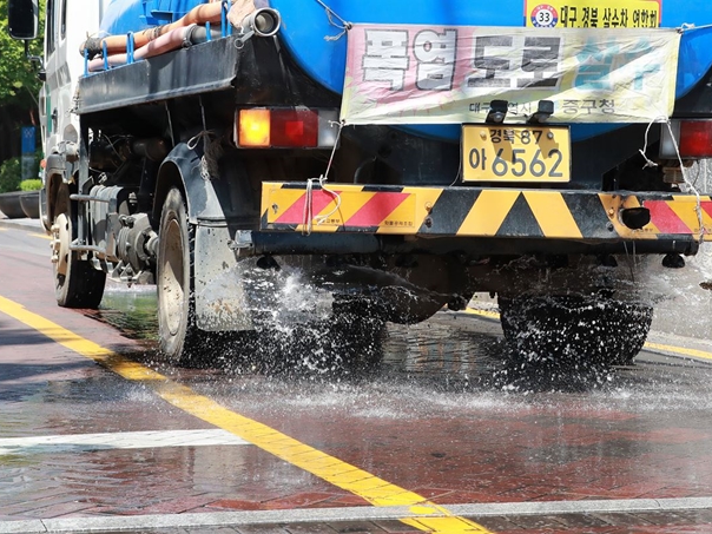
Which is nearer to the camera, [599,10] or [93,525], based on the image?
[93,525]

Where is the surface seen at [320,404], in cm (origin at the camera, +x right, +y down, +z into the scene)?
(-18, 69, 1406)

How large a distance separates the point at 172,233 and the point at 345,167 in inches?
93.4

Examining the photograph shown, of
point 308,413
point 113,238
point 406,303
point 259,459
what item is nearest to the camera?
point 259,459

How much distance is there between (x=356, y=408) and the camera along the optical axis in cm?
1385

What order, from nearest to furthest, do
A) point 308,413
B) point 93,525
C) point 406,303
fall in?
point 93,525 → point 308,413 → point 406,303

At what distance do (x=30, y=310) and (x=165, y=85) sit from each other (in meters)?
8.05

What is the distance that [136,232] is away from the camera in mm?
18404

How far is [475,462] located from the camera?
37.2 ft

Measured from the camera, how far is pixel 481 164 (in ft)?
46.7

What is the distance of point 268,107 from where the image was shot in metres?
14.0

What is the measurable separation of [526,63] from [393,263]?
1.51m

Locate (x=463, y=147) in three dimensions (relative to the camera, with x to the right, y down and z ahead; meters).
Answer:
(0.54, -0.60, 14.23)

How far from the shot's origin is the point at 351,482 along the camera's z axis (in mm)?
10563

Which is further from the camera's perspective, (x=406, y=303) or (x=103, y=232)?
(x=103, y=232)

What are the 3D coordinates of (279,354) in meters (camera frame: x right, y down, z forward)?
(-0.46, 0.53, 17.14)

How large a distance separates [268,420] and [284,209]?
44.8 inches

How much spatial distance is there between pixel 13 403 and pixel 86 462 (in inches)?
122

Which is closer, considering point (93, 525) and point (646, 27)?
point (93, 525)

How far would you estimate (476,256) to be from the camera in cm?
1530

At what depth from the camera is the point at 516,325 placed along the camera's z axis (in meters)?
17.9

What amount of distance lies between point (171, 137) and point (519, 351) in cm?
260

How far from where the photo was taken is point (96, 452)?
1169 centimetres
